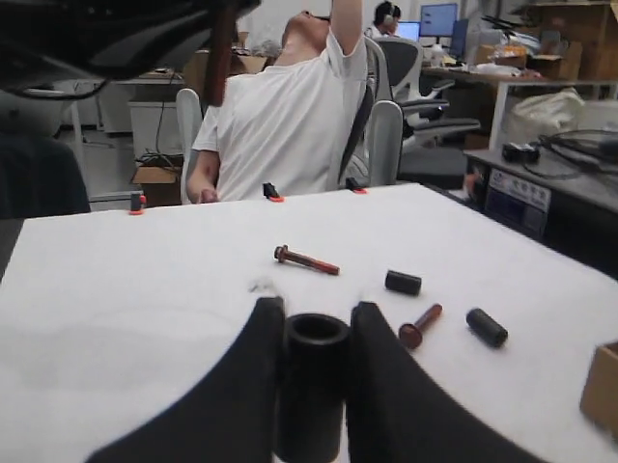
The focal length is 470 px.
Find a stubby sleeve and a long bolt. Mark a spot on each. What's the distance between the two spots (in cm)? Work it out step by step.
Stubby sleeve: pixel (403, 282), depth ≈ 45.8 cm
Long bolt: pixel (306, 258), depth ≈ 50.0 cm
Offset across the image ≈ 9.6 cm
Depth offset = 50.0 − 45.8 = 4.2 cm
Straight-line distance = √(offset across the image² + depth offset²) = √(9.6² + 4.2²) = 10.5 cm
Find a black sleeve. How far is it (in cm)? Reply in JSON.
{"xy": [314, 386], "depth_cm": 10.7}
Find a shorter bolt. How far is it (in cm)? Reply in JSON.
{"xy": [420, 326], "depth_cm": 39.2}
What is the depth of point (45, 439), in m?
0.277
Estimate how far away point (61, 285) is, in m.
0.445
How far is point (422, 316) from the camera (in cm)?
40.7
